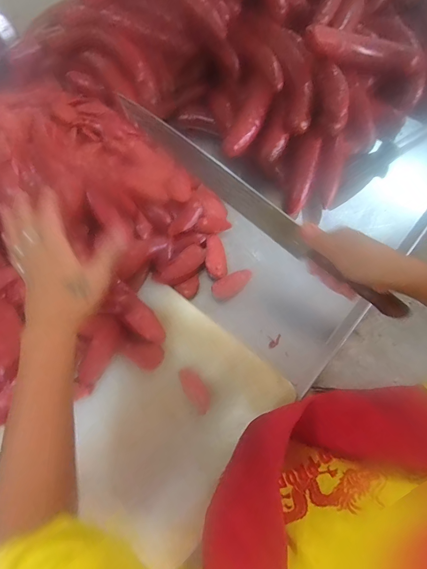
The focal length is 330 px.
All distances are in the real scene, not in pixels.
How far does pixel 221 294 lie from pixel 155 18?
1.555ft

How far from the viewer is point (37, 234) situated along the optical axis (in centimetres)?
33.4

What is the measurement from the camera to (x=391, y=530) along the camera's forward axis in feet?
0.58

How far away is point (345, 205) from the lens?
1.867 ft

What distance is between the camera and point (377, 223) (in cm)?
57.5

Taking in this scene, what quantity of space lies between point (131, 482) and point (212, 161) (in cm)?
39.3

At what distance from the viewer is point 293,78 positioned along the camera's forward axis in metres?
0.50

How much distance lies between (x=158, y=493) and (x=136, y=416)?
0.09 metres

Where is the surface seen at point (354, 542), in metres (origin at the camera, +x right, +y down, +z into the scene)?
(0.078, 0.143, 0.181)

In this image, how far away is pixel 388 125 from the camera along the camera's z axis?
555mm

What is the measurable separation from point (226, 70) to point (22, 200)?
1.260 feet

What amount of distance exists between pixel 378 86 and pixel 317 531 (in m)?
0.66

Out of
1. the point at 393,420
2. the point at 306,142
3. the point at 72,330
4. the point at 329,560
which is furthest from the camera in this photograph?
the point at 306,142

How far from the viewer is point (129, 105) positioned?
378 mm

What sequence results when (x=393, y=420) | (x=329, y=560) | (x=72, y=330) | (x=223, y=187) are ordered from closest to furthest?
(x=329, y=560), (x=393, y=420), (x=72, y=330), (x=223, y=187)

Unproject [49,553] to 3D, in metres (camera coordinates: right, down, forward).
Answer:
(-0.119, 0.195, 0.238)

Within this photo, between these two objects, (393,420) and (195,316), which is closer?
(393,420)

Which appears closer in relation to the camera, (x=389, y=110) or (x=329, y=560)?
(x=329, y=560)

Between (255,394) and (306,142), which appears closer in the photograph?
(255,394)

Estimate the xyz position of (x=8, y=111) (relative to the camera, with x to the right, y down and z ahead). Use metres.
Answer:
(-0.298, -0.252, 0.476)

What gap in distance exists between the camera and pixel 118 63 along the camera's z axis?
1.758ft

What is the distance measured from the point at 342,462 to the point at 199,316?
27.9 centimetres

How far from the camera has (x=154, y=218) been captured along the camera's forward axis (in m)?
0.50
